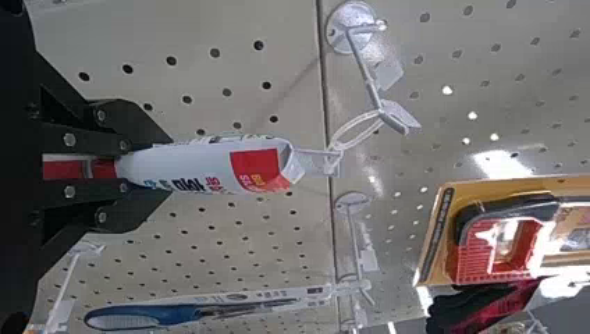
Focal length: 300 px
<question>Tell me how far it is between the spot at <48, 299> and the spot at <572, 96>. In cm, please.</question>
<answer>The distance is about 59.8 cm.</answer>
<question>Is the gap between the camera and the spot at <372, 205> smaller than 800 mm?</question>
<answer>yes</answer>
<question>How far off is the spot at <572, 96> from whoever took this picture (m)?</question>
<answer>Roughly 0.257 m.</answer>
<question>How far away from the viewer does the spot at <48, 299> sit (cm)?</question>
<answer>Close to 36.9 cm.</answer>
